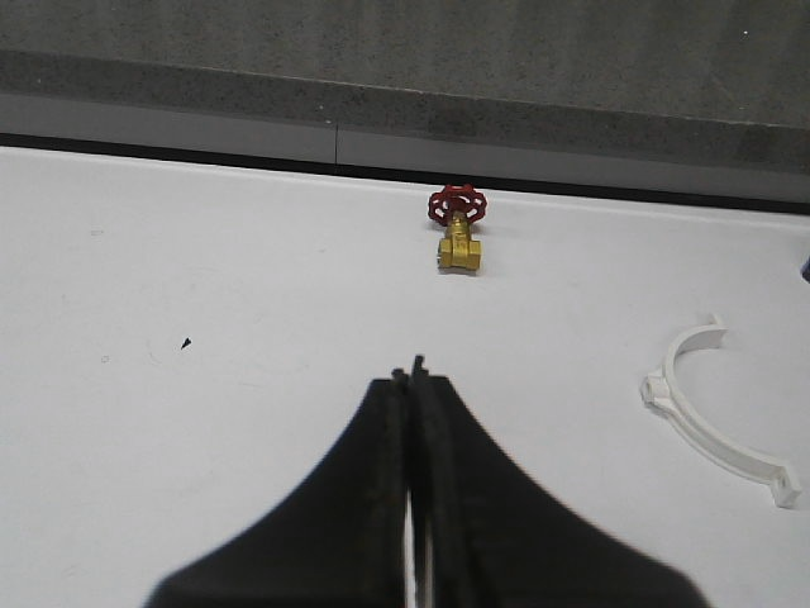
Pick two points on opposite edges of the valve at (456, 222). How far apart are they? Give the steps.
Real span ≈ 7.1 cm
Opposite edges: (454, 266), (458, 186)
Apparent span = √((458 − 454)² + (266 − 186)²) = 80 px
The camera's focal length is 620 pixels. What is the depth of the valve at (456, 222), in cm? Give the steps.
Depth = focal length × real span / apparent span = 620 × 7.1 / 80 = 55.0 cm
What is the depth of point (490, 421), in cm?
41.2
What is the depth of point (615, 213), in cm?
61.2
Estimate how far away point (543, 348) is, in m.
0.466
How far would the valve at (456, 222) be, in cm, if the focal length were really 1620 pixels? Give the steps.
Depth = focal length × real span / apparent span = 1620 × 7.1 / 80 = 143.8 cm
